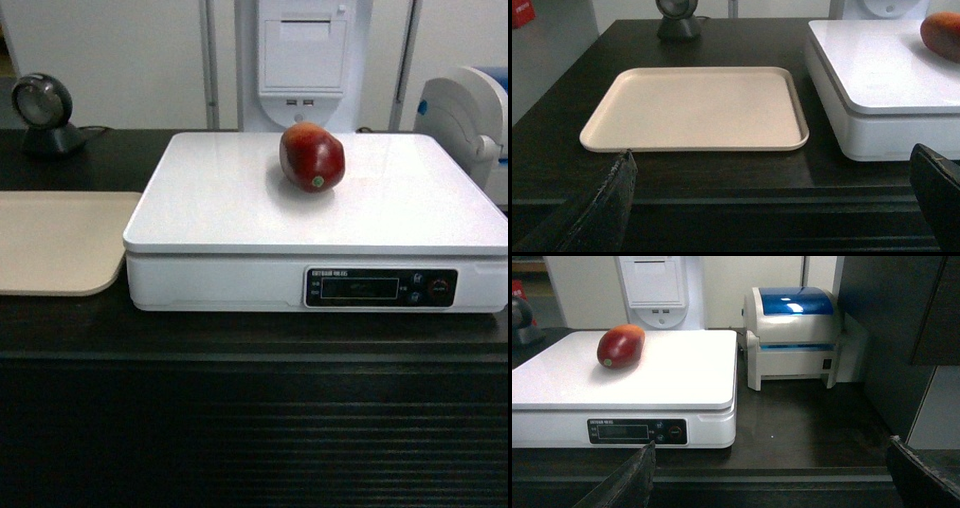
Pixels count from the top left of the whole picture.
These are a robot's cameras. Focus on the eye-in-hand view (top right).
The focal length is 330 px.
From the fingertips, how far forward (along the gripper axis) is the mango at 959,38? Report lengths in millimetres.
307 mm
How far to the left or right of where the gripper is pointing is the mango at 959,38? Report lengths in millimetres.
264 mm to the right
